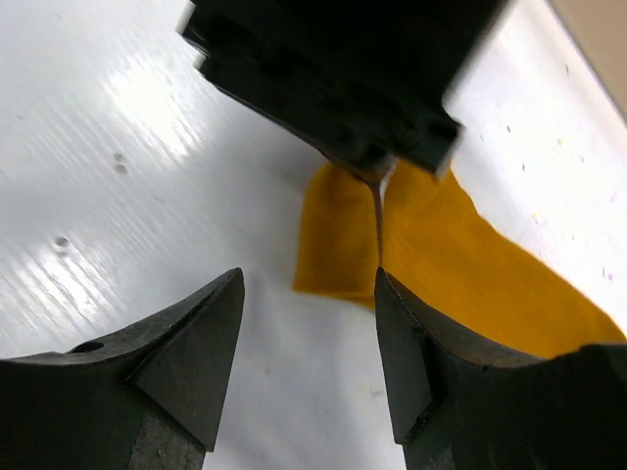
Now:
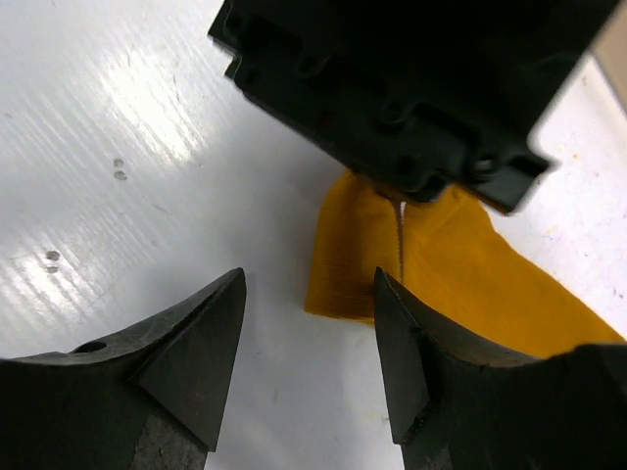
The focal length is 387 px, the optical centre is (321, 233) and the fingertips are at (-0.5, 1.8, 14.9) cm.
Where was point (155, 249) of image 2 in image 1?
[154, 235]
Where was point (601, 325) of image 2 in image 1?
[589, 306]
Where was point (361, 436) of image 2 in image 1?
[351, 408]
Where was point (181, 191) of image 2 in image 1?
[177, 182]
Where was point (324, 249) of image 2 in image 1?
[308, 231]
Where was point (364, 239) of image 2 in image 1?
[344, 220]
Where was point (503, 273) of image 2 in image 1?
[486, 255]
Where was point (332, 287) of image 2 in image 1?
[317, 267]
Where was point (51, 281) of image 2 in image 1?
[61, 265]
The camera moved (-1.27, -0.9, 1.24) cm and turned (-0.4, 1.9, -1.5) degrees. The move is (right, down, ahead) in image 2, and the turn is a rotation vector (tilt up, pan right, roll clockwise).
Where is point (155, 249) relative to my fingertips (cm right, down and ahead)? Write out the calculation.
In image 1: (154, 235)
Lens distortion: small
With the camera's turn undone = (154, 235) rotated by (0.4, -1.9, 1.5) degrees = (139, 228)
Disparity in y = 228 - 249 = -21 px
Pixels from centre = 228 - 233 = -5 px
Depth = (focal length * move down - pixels from centre * move ahead) / disparity = (387 * (-0.9) - (-5) * 1.24) / (-21) = (-348.3 - (-6.2)) / (-21) = -342.1 / (-21) = 16.3 cm
Right of the camera = (x - centre x) * depth / focal length = (155 - 321) * 16.3 / 387 = -7.0 cm
Down from the camera = (y - centre y) * depth / focal length = (249 - 233) * 16.3 / 387 = 0.7 cm
From the fingertips = (right, down, depth) - fingertips = (-7.0, 0.7, 16.3) - (-0.5, 1.8, 14.9) = (-6.5, -1.1, 1.4) cm
Would the fingertips close on that exact spot? no
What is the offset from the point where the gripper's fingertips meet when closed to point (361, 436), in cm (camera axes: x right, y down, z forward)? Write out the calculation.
In image 1: (351, 408)
Lens distortion: small
With the camera's turn undone = (351, 408) rotated by (0.4, -1.9, 1.5) degrees = (334, 405)
Disparity in y = 405 - 436 = -31 px
Pixels from centre = 405 - 233 = 172 px
Depth = (focal length * move down - pixels from centre * move ahead) / disparity = (387 * (-0.9) - 172 * 1.24) / (-31) = (-348.3 - 213.28) / (-31) = -561.58 / (-31) = 18.1 cm
Right of the camera = (x - centre x) * depth / focal length = (361 - 321) * 18.1 / 387 = 1.9 cm
Down from the camera = (y - centre y) * depth / focal length = (436 - 233) * 18.1 / 387 = 9.5 cm
From the fingertips = (right, down, depth) - fingertips = (1.9, 9.5, 18.1) - (-0.5, 1.8, 14.9) = (2.4, 7.7, 3.2) cm
Would the fingertips close on that exact spot? no
